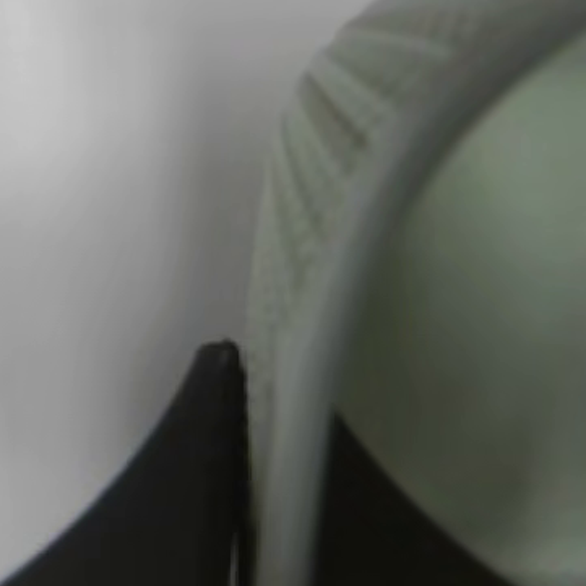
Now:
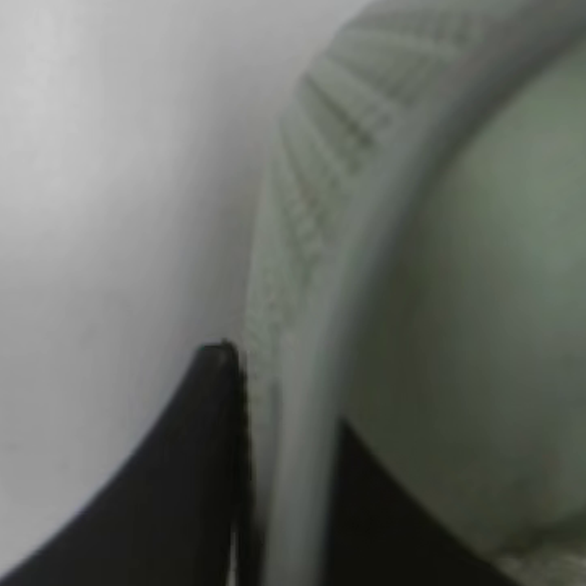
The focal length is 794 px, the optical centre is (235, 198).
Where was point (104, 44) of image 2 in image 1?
[0, 126]
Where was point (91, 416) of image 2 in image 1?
[8, 468]
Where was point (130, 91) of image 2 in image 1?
[28, 168]
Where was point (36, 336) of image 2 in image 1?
out of view
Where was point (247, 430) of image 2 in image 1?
on the gripper
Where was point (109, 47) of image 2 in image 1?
[5, 129]
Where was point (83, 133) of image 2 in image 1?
out of view
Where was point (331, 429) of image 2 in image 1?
on the gripper
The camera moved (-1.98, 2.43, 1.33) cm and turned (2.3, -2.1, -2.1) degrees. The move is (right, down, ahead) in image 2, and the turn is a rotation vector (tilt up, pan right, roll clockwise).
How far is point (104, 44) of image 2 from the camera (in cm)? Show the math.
Same point in image 1: (0, 126)
Lens distortion: small
Without the rotation = (0, 126) rotated by (-2.3, 2.1, 2.1) degrees = (34, 151)
Parallax in y = 151 − 44 = 107 px
Pixels from centre = 151 − 198 = -47 px
Depth = (focal length × move down − pixels from centre × move ahead) ÷ parallax = (794 × 2.43 − (-47) × 1.33) ÷ 107 = (1929.42 − (-62.51)) ÷ 107 = 1991.93 ÷ 107 = 18.6 cm
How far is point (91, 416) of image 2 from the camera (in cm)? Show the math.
Same point in image 1: (8, 468)
Lens distortion: small
Without the rotation = (8, 468) rotated by (-2.3, 2.1, 2.1) degrees = (26, 493)
Parallax in y = 493 − 416 = 77 px
Pixels from centre = 493 − 198 = 295 px
Depth = (focal length × move down − pixels from centre × move ahead) ÷ parallax = (794 × 2.43 − 295 × 1.33) ÷ 77 = (1929.42 − 392.35) ÷ 77 = 1537.07 ÷ 77 = 20.0 cm
